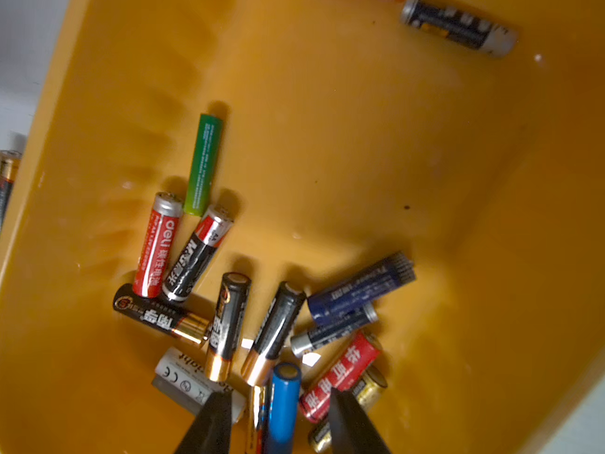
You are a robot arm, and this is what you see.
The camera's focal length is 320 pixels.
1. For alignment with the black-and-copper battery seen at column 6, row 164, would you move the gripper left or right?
Left.
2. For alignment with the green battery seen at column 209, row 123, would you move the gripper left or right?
Left.
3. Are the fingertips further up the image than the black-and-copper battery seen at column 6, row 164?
No.
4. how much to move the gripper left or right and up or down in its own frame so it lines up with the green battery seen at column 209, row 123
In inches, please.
Left: 1.2 in, up: 2.6 in.
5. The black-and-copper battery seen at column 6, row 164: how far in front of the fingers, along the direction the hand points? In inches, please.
3.3 in.
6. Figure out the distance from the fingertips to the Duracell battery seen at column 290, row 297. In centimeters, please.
5.2 cm.
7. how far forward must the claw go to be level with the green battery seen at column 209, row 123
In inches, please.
3.0 in.
